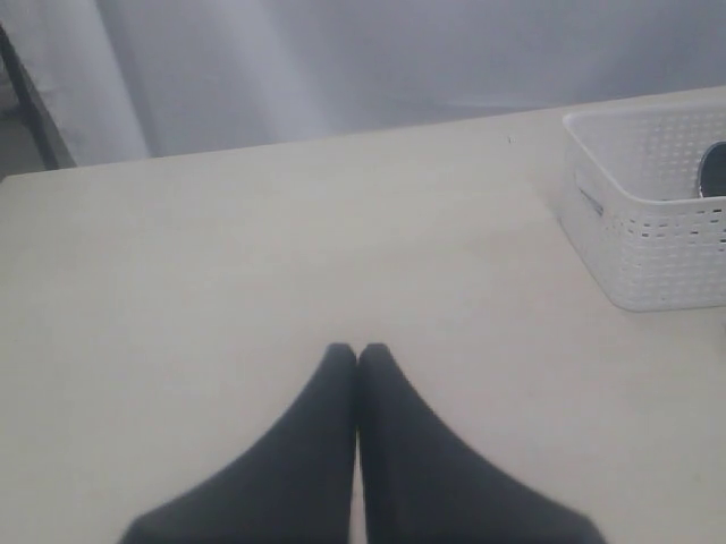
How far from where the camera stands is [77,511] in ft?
0.97

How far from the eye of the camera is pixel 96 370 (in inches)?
15.06

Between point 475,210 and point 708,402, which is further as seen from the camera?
point 475,210

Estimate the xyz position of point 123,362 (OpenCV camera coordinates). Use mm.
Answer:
(-164, 79, 387)

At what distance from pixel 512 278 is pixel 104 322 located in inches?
12.24

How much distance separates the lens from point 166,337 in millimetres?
405

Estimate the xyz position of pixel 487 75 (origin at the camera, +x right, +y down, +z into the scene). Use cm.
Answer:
(17.5, -23.8, 77.7)

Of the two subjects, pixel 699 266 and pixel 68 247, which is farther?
pixel 68 247

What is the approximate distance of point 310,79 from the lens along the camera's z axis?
2.466 ft

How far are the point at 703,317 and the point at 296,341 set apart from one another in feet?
0.91

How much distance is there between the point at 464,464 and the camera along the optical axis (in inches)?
2.81

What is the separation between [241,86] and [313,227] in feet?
1.05

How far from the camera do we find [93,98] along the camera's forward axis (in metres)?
0.73

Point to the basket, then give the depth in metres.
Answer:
(652, 244), 0.356 metres

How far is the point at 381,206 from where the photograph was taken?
53.9 centimetres

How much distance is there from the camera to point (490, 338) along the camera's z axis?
1.241ft

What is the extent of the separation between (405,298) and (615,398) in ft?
0.51

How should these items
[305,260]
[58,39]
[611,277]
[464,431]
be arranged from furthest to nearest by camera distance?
[58,39] → [305,260] → [611,277] → [464,431]
